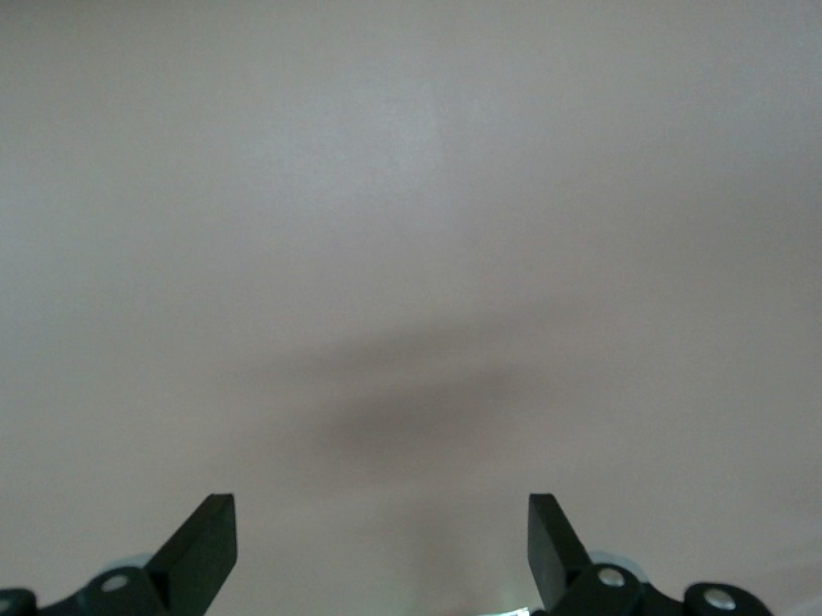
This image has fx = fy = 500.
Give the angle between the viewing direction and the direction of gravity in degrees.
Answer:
Roughly 11 degrees.
